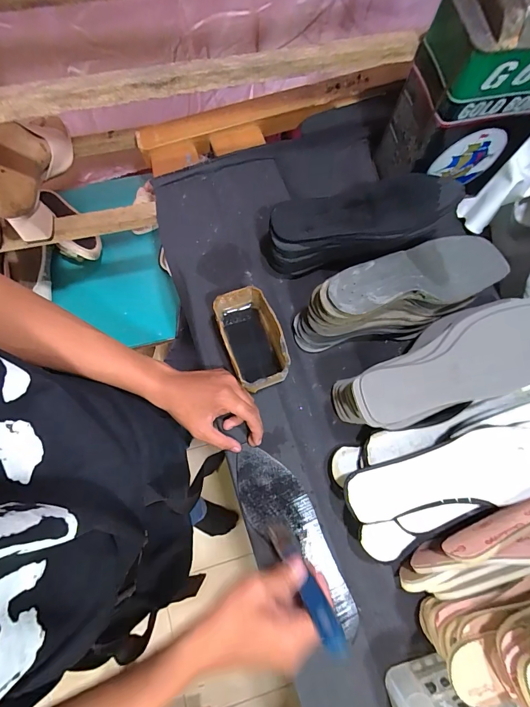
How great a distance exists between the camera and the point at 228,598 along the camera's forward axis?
1.114 ft

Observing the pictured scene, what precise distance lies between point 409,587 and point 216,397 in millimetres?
315

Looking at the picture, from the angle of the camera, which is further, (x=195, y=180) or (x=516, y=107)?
(x=195, y=180)

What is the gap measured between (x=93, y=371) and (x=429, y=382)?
1.262ft

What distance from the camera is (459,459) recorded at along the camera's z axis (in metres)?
0.411

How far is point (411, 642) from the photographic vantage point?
42.8cm

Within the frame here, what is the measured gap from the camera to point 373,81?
0.598 metres

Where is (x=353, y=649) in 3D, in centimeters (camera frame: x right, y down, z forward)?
(10.6, 35.3, 42.3)

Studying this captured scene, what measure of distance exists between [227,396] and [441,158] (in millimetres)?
418

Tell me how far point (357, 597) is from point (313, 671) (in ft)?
0.309

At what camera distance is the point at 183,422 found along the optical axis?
17.52 inches

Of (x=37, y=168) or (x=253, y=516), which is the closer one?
(x=253, y=516)

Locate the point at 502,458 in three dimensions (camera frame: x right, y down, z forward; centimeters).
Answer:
(27.4, 12.2, 41.1)

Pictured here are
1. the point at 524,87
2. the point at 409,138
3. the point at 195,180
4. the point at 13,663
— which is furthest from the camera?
the point at 195,180

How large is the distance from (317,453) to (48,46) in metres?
0.921

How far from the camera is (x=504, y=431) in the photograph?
41.3cm

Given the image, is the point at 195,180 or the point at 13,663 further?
the point at 195,180

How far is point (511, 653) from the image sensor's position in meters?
0.310

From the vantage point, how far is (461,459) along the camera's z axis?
1.349 ft

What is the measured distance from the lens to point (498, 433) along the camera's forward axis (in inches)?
16.26

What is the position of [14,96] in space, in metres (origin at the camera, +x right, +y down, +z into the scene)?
(-0.273, -0.281, 0.387)

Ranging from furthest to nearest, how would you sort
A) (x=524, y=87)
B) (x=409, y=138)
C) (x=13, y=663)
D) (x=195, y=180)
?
(x=195, y=180)
(x=409, y=138)
(x=524, y=87)
(x=13, y=663)

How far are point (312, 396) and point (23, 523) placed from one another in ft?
1.183
